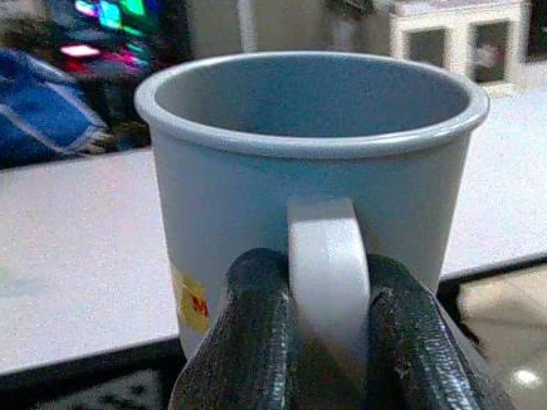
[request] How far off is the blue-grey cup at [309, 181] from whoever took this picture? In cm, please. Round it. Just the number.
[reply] 9
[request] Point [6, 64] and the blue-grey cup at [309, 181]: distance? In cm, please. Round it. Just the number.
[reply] 112
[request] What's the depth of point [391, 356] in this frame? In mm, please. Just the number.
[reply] 63
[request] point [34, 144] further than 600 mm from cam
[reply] Yes.
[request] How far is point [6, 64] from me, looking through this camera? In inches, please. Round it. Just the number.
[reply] 41
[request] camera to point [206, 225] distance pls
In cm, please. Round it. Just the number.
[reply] 11
